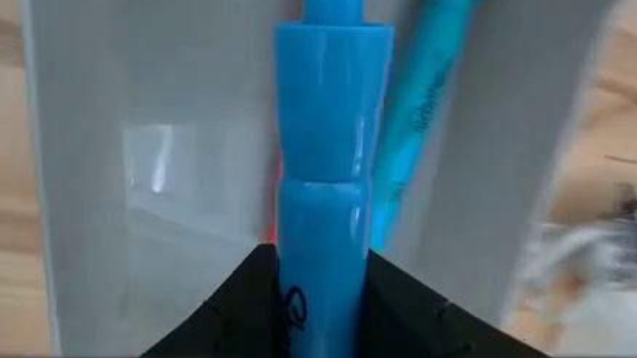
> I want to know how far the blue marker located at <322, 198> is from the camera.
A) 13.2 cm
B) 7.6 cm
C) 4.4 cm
B
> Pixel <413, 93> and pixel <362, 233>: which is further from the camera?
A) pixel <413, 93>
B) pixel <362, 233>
A
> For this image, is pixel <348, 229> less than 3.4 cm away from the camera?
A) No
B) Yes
A
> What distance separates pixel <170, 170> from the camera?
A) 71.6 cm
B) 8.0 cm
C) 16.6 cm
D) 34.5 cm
C
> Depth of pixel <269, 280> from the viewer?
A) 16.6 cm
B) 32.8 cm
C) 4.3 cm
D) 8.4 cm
D
